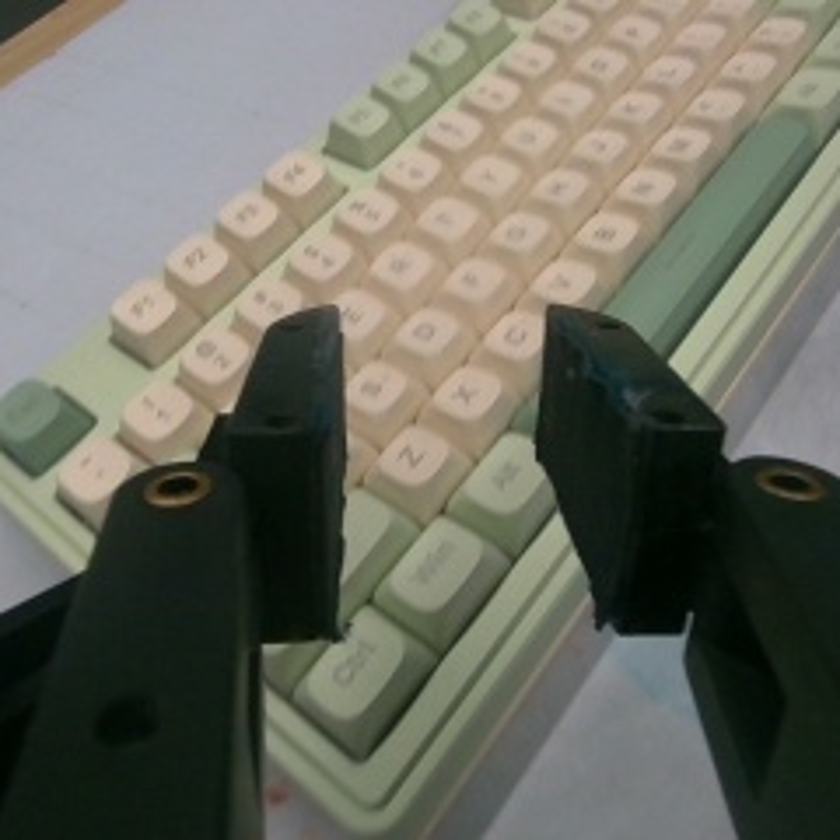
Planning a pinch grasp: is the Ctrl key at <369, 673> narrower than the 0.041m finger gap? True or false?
true
